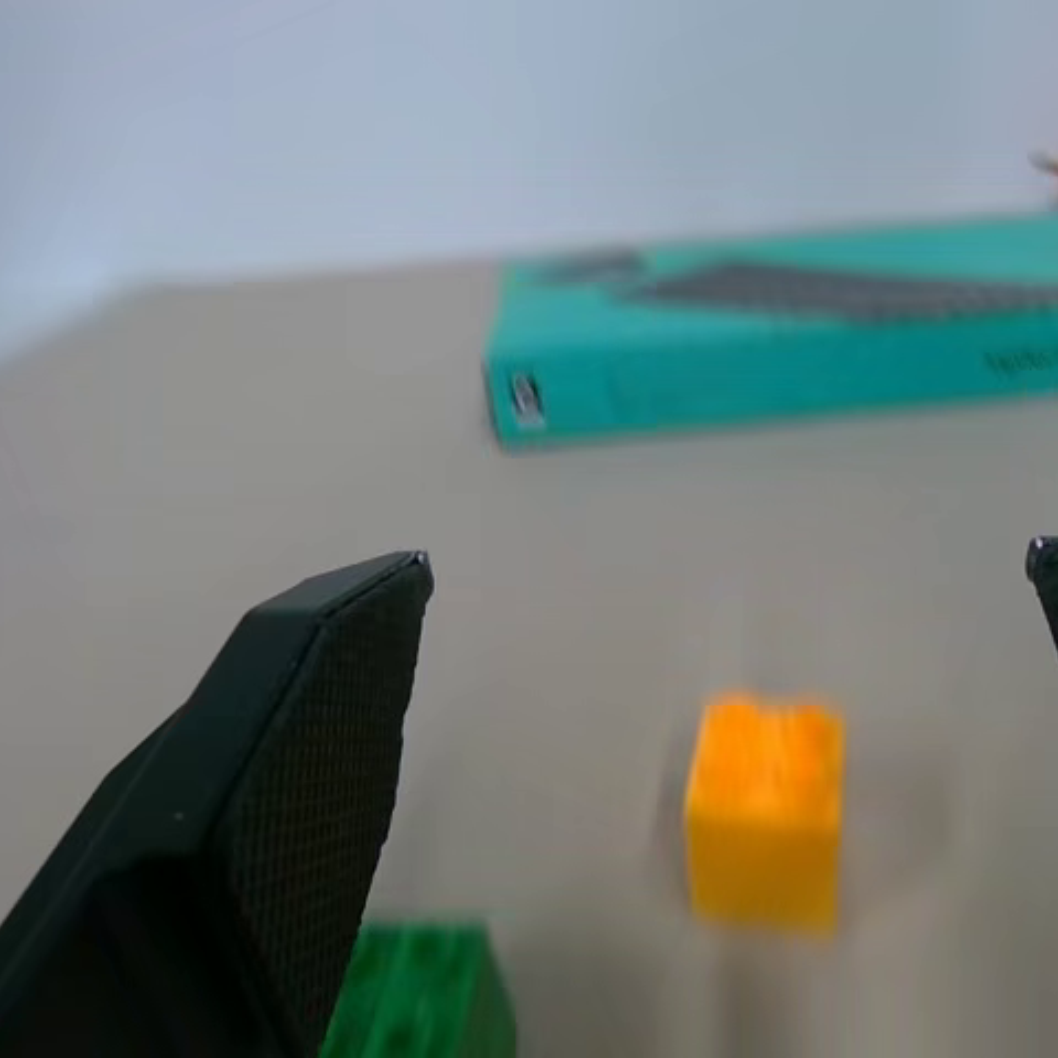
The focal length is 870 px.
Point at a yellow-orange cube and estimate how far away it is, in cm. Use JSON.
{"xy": [765, 807], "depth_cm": 16.9}
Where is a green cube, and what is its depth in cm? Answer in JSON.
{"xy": [417, 1019], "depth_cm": 13.5}
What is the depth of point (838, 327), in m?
0.383
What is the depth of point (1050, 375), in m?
0.399
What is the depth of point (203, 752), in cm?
6.1
